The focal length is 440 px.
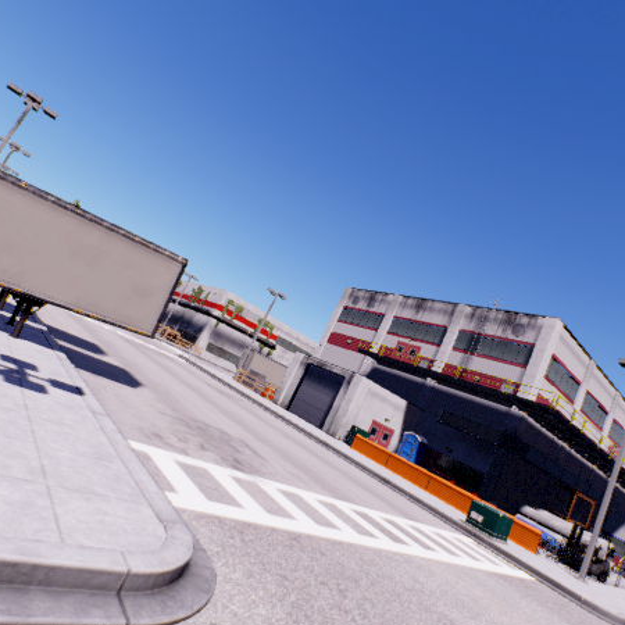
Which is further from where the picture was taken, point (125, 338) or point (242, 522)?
point (125, 338)

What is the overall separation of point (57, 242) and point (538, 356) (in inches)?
1213

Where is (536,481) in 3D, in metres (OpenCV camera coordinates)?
(17.70, 13.28, 33.85)

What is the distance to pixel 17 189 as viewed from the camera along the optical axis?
1236 cm

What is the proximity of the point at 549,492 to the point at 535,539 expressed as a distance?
18.0 m

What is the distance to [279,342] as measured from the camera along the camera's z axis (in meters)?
79.3

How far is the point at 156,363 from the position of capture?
91.5ft

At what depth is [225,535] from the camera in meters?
6.77

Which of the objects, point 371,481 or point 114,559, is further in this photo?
point 371,481

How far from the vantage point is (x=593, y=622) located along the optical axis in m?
12.6

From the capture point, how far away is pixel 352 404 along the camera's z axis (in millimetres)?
31953

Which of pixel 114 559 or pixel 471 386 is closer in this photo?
pixel 114 559

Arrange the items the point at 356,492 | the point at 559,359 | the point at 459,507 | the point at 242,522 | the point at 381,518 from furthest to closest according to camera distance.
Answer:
the point at 559,359 → the point at 459,507 → the point at 356,492 → the point at 381,518 → the point at 242,522

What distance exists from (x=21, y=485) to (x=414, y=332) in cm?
3910

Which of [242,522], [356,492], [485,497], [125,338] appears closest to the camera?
[242,522]

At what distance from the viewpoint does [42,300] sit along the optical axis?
1303cm

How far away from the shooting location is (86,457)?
6534 millimetres

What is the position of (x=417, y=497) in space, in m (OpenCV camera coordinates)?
(4.90, 8.57, 20.23)

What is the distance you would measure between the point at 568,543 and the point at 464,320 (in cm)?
1928

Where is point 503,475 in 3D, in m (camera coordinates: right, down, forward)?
(13.42, 11.42, 30.25)

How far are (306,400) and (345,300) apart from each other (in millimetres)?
17550

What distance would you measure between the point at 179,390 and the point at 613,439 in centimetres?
4315

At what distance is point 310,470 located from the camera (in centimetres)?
1583
